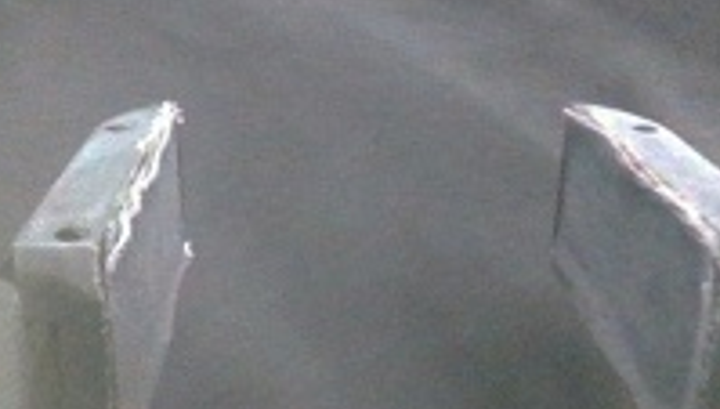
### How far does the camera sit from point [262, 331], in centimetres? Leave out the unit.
15.0

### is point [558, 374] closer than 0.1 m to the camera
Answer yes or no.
no

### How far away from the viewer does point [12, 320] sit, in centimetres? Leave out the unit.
6.3

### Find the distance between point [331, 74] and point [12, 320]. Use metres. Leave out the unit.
0.122

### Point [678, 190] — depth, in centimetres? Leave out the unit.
8.1

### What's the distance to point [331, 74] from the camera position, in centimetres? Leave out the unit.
17.7

